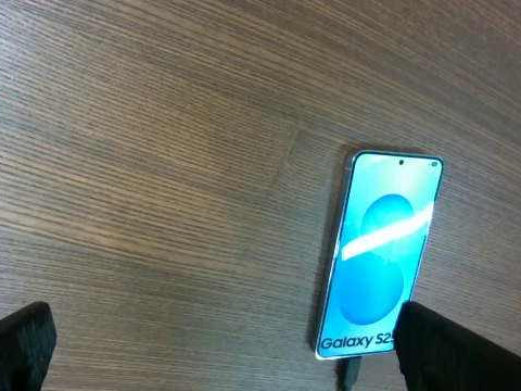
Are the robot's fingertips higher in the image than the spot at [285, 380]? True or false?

True

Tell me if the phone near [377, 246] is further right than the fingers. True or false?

True

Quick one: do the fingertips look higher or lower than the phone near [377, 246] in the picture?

Lower

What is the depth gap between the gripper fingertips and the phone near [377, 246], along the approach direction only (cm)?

12.3

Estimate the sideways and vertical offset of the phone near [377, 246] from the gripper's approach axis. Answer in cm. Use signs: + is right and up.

9.9, -5.9

